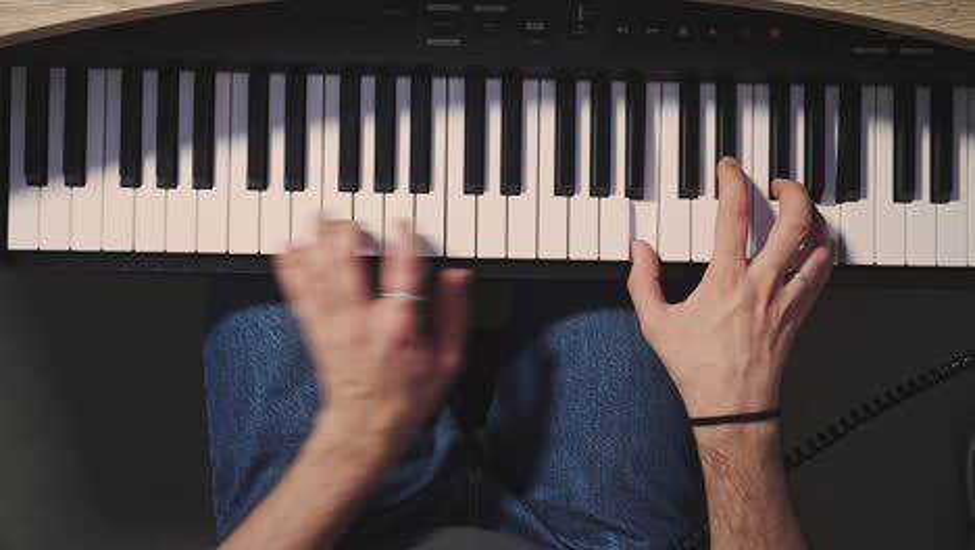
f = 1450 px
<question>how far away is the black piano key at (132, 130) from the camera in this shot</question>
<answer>Around 111 cm.</answer>
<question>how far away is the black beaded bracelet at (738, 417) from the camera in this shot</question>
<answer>Around 108 cm.</answer>
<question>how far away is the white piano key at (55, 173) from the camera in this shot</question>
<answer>Around 111 cm.</answer>
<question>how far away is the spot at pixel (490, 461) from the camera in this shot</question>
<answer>Around 126 cm.</answer>
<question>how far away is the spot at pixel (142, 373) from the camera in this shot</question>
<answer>Around 142 cm.</answer>
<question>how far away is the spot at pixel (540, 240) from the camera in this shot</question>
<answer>Around 112 cm.</answer>
